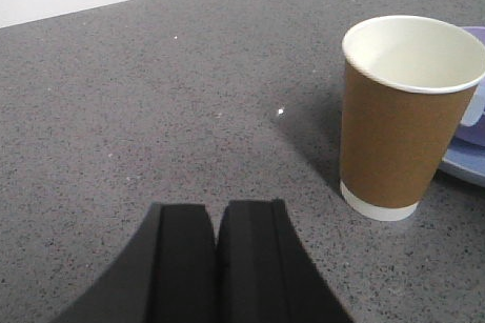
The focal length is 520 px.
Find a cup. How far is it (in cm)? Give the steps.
Location: (413, 67)
Endpoints: (413, 211), (416, 16)
Apparent size = √((416 - 413)² + (211 - 16)²) = 195 px
Physical size ≈ 13.9 cm
Depth = focal length · physical size / apparent size = 520 · 13.9 / 195 = 37.1 cm
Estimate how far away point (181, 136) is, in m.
0.464
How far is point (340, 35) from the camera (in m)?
0.597
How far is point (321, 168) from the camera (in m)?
0.426
